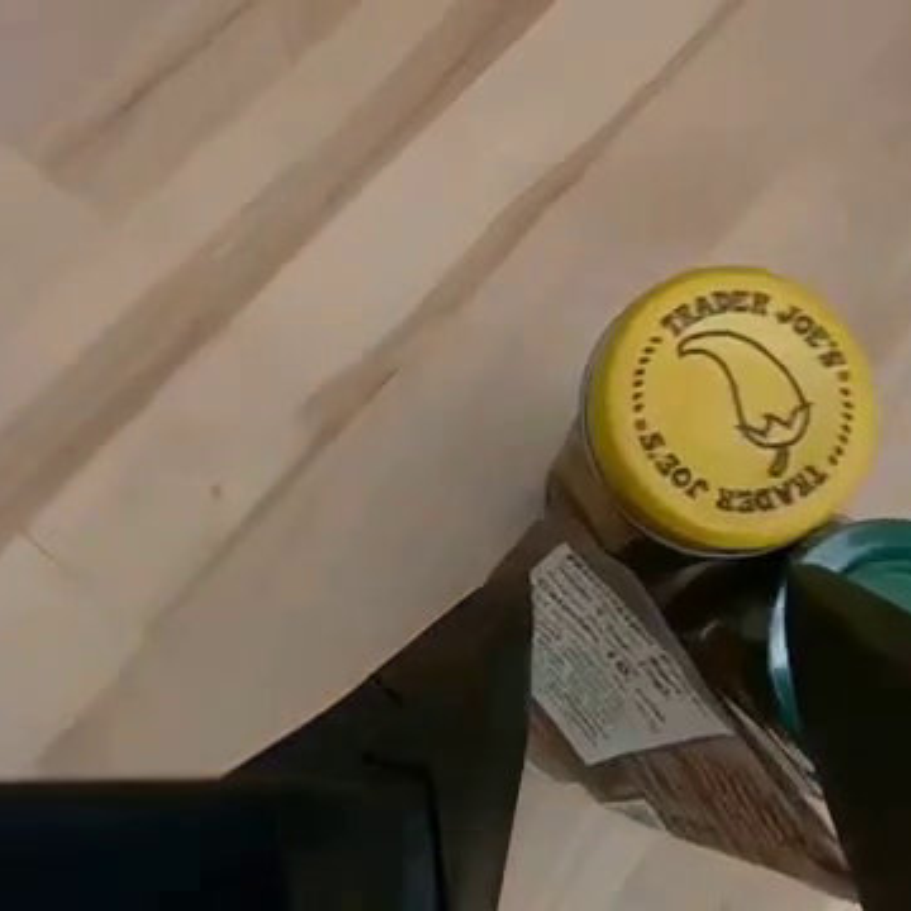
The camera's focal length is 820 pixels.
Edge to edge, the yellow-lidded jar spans five centimetres.
